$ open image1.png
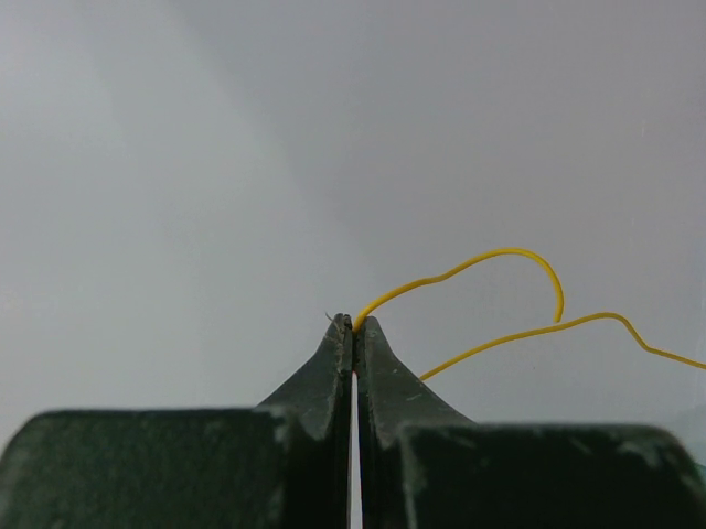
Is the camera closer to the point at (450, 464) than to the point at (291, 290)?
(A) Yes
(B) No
A
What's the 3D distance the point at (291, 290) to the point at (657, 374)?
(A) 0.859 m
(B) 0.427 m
B
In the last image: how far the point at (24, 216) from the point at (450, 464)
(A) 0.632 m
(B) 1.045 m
A
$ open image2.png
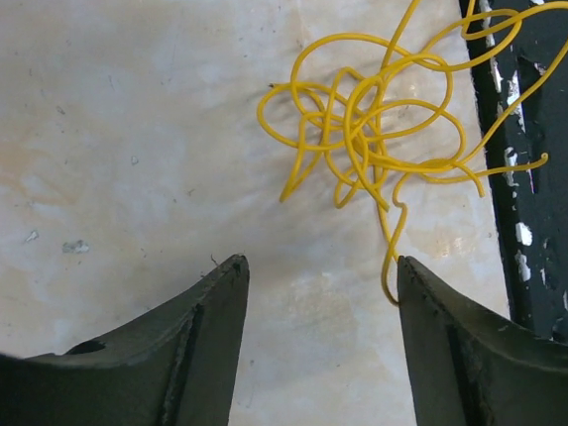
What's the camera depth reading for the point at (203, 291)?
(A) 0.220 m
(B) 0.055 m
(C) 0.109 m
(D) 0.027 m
C
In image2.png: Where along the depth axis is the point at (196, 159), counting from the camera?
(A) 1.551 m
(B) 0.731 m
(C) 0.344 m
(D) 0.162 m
D
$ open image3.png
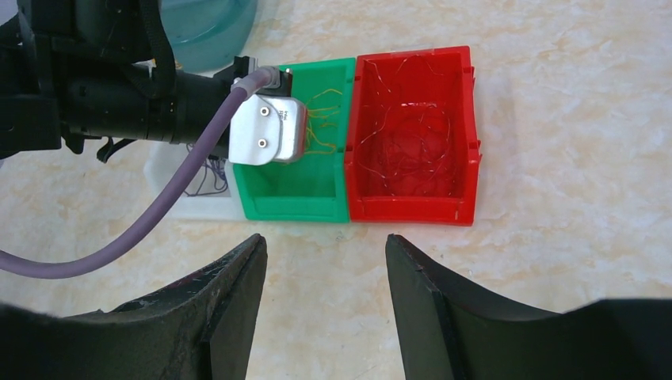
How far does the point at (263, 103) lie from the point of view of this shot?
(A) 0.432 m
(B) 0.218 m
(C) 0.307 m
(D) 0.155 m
B
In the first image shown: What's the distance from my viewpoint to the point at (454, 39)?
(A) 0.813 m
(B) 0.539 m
B
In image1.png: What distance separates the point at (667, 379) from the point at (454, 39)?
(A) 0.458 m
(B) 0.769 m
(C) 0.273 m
A
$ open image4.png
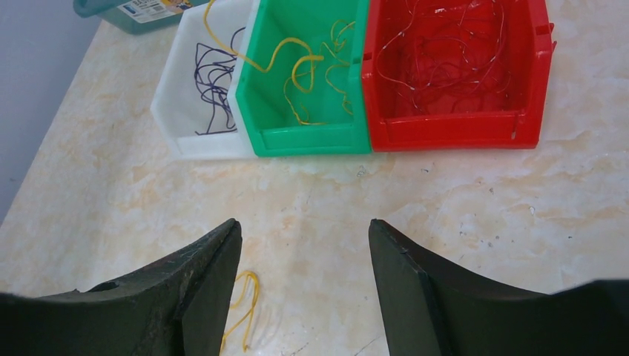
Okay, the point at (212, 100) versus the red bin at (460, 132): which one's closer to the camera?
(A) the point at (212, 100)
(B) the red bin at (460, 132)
B
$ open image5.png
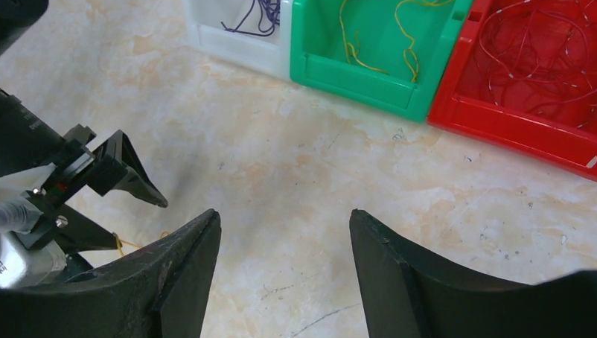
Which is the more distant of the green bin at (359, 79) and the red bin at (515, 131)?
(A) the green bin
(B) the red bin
A
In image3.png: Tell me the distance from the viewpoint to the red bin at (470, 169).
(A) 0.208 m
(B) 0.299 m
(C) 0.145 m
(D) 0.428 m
B
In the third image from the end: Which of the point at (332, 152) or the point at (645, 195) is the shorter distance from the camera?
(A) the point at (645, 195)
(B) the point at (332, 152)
A
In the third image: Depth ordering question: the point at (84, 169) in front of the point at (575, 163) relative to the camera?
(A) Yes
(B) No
B
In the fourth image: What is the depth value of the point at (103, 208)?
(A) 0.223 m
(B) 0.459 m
B
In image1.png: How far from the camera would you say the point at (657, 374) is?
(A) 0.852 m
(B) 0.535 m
B
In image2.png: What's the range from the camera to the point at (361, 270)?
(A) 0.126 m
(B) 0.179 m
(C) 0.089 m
B
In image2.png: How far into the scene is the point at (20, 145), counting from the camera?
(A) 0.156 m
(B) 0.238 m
A
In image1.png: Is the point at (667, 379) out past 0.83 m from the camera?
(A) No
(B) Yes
A
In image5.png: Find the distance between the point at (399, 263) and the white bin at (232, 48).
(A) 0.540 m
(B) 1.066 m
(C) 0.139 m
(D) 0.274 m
D
